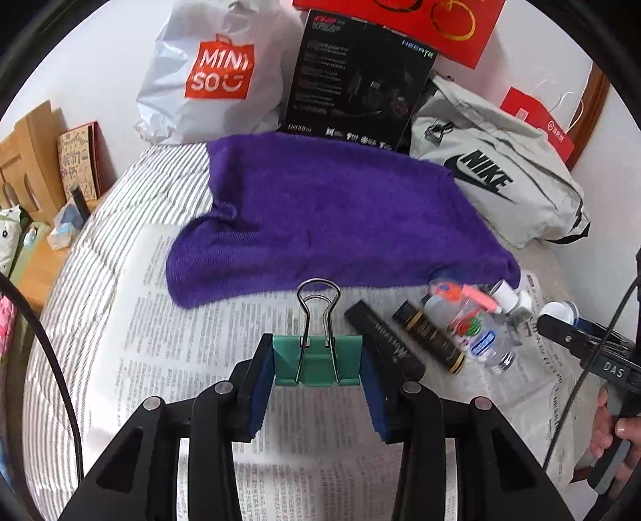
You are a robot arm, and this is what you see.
Quick one: the purple towel at x=321, y=216 or the green binder clip at x=319, y=363, which is farther out from the camera?
The purple towel
From where this photo was taken, how far away is the spot at pixel x=318, y=271?
~0.183 meters
In this image, which is closer: the spot at pixel x=213, y=324 or the spot at pixel x=328, y=245?
The spot at pixel x=213, y=324
The spot at pixel x=306, y=78 closer than 0.48 meters to the lens? Write 1 for yes and 0 for no.
1
Tell me how far into the scene the spot at pixel x=295, y=82 sits, measured from the camera.
~0.292 meters
